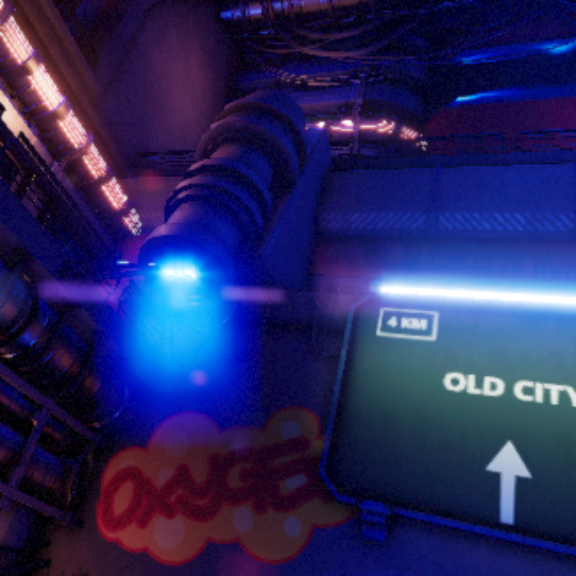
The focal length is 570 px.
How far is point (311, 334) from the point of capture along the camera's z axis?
16178 millimetres

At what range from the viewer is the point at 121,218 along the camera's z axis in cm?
2241

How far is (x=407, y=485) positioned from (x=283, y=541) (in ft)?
10.5

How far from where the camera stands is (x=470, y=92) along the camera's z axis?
3621 cm

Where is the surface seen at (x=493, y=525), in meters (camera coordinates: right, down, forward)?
(4.06, 4.90, 12.64)

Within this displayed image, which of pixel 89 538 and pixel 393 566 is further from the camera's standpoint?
pixel 89 538

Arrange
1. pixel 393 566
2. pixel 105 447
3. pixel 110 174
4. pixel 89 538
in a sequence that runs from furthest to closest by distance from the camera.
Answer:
pixel 110 174
pixel 105 447
pixel 89 538
pixel 393 566

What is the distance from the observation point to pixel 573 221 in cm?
1903

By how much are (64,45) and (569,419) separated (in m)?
21.2

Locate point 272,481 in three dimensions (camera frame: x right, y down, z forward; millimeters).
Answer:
(-485, 4923, 14520)

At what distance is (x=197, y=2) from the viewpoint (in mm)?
34395

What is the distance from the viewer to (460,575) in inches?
503

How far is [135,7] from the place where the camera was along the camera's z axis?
26.8 metres

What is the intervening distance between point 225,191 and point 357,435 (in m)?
7.10

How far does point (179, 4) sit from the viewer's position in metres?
32.3

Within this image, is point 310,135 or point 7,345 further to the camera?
point 310,135

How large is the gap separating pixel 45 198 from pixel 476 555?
53.7 feet

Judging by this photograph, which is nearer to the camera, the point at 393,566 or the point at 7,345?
the point at 7,345

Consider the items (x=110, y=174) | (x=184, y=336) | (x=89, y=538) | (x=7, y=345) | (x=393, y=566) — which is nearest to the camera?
(x=7, y=345)

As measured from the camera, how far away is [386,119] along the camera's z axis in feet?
119

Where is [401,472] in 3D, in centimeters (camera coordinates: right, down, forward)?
(243, 419, 1351)

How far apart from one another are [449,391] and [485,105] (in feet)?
83.2

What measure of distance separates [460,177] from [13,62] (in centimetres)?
1511
